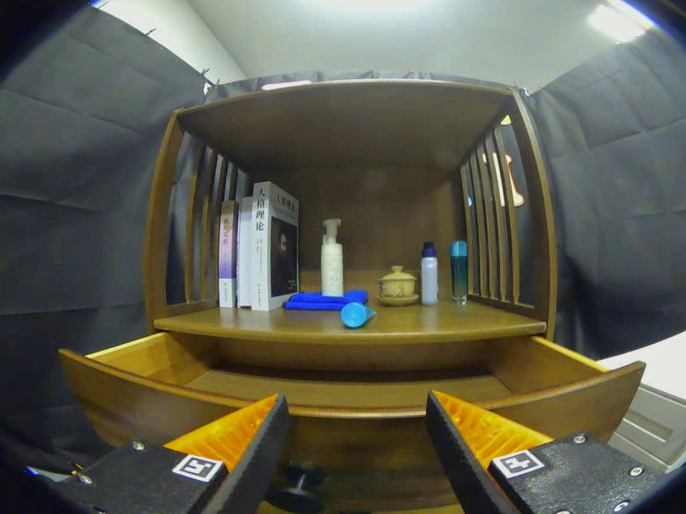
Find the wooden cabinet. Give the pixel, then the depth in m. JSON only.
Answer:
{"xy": [161, 211], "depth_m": 0.367}

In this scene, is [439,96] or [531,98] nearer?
[439,96]

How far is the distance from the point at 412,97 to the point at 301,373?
0.527 m

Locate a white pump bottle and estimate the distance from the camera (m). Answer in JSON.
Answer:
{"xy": [331, 260], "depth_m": 0.567}

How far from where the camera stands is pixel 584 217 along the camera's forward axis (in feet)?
2.922

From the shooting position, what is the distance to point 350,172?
26.47 inches

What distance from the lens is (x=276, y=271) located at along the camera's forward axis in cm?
53.6

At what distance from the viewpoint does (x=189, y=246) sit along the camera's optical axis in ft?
1.469

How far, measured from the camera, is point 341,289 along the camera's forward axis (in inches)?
22.32

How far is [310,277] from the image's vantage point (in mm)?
663

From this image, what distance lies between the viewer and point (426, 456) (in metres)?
0.132

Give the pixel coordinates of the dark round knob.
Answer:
[299, 489]

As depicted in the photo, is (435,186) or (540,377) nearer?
(540,377)

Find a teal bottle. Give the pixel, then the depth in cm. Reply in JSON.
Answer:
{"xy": [458, 270], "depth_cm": 55.2}

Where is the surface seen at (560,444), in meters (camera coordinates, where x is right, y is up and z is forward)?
(0.073, -0.071, 0.055)

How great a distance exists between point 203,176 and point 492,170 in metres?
0.538

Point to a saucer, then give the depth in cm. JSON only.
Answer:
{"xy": [397, 302], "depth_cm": 52.5}

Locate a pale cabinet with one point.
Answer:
(673,384)

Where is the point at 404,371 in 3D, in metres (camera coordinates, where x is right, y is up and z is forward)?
(0.100, -0.215, 0.435)

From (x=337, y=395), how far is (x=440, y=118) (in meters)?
0.522

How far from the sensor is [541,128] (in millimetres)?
1177

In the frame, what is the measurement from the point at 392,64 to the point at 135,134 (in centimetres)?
167.6

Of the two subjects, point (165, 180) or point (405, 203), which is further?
point (405, 203)
